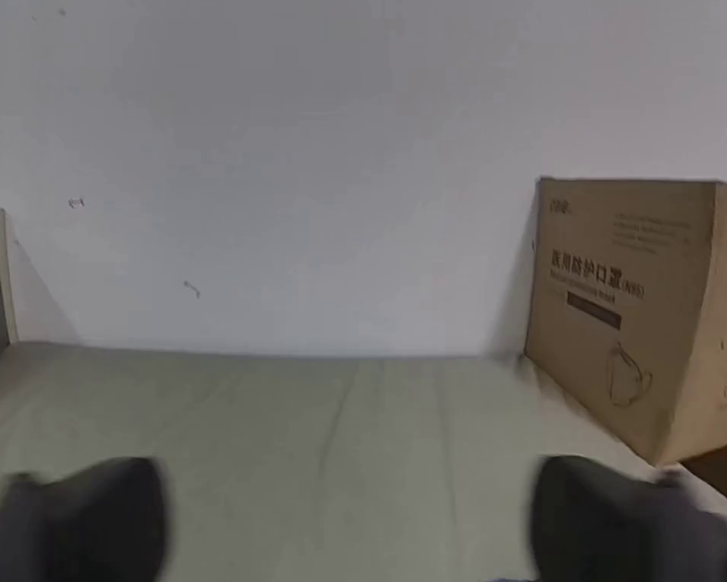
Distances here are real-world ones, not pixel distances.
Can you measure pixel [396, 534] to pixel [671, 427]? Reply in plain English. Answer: About 507 millimetres, straight-line.
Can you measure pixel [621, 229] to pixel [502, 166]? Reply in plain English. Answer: About 398 millimetres, straight-line.
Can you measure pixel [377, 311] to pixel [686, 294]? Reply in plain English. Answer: About 737 millimetres, straight-line.
